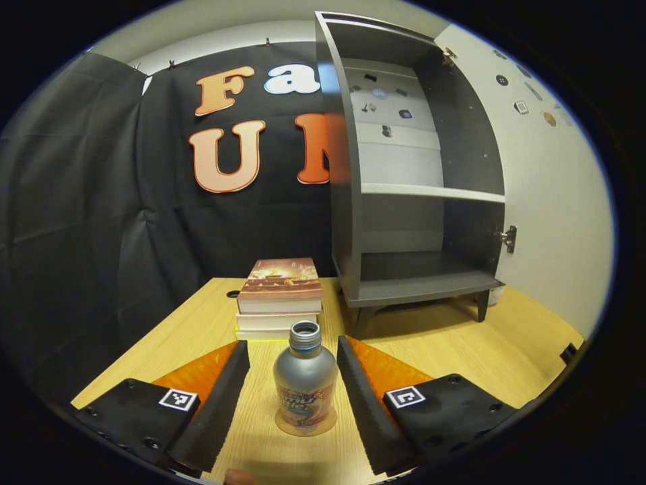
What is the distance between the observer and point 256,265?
1.912 ft

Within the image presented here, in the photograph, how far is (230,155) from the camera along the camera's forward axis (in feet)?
2.365

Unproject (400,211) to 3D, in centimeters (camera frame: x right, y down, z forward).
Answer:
(22.8, -10.0, 59.3)

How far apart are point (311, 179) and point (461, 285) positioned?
2.012 feet

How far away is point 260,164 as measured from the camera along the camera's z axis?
73.4 centimetres

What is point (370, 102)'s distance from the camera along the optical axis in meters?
0.537

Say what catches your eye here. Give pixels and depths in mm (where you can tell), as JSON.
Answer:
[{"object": "bottle", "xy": [304, 387], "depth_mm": 152}, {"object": "cabinet", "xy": [399, 202], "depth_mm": 588}, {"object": "bench", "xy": [453, 343], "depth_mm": 356}, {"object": "coaster", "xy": [306, 426]}]

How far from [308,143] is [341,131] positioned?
1.374ft

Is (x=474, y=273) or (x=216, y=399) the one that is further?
(x=474, y=273)

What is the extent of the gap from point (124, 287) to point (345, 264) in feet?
2.694

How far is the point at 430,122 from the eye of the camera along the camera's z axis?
0.548 meters

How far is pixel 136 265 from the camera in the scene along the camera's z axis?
630 millimetres

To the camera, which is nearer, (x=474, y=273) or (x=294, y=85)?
(x=474, y=273)

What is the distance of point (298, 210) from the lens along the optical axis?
0.781 metres

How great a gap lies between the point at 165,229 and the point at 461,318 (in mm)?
1138

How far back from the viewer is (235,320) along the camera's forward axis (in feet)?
1.613

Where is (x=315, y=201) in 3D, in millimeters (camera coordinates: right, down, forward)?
(-23, -172, 775)

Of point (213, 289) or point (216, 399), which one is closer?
point (216, 399)
